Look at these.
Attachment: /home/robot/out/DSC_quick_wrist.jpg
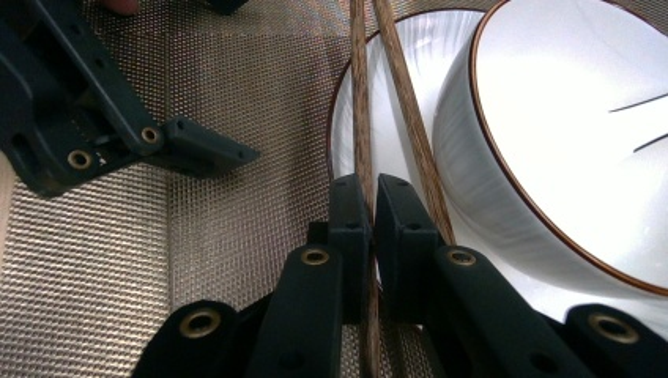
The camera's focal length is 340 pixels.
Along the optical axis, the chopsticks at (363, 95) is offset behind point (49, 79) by 5.4 cm.
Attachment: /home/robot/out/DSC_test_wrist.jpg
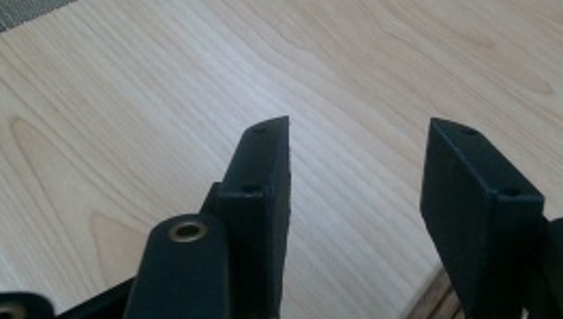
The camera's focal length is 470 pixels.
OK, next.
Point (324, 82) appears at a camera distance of 23.6 cm.
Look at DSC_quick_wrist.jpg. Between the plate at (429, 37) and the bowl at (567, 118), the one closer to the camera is the bowl.
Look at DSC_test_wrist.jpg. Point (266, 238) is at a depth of 7.7 cm.
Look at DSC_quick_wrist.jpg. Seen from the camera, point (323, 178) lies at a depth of 16.4 cm.
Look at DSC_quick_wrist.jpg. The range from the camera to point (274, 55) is 18.5 cm.
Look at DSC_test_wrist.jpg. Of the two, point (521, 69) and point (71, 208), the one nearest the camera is point (71, 208).
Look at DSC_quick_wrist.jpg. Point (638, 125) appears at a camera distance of 13.4 cm.
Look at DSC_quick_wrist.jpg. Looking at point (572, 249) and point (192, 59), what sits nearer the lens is point (572, 249).
